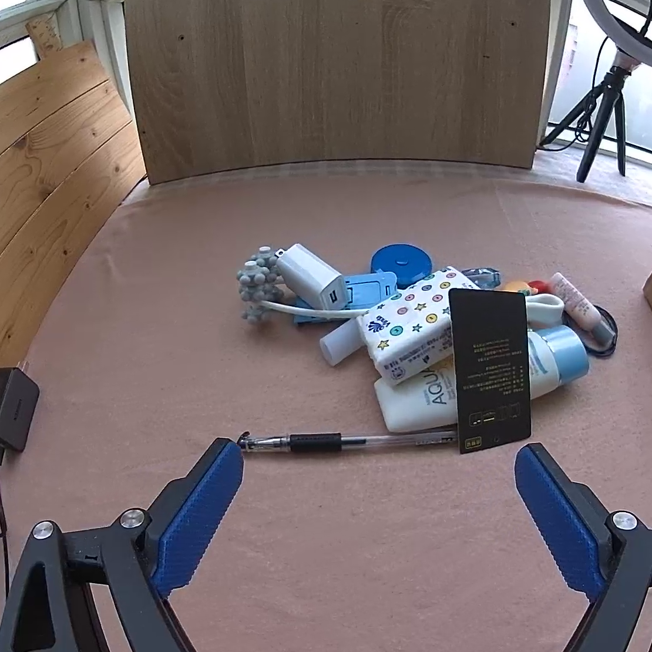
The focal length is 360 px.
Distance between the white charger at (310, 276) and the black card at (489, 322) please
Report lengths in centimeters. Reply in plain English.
Going straight from the white charger at (310, 276) to the black card at (489, 322) covers 11.6 centimeters.

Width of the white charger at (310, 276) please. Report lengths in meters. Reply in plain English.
Width-wise, the white charger at (310, 276) comes in at 0.029 meters.

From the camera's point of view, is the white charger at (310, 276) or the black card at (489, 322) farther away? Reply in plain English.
Measured from the camera, the farther of the black card at (489, 322) and the white charger at (310, 276) is the white charger.

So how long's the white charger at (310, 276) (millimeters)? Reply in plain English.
The estimate for the length of the white charger at (310, 276) is 62 millimeters.

